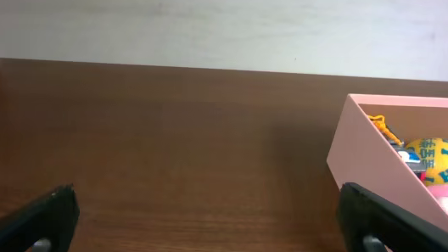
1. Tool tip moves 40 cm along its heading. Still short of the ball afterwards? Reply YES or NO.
NO
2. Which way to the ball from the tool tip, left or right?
right
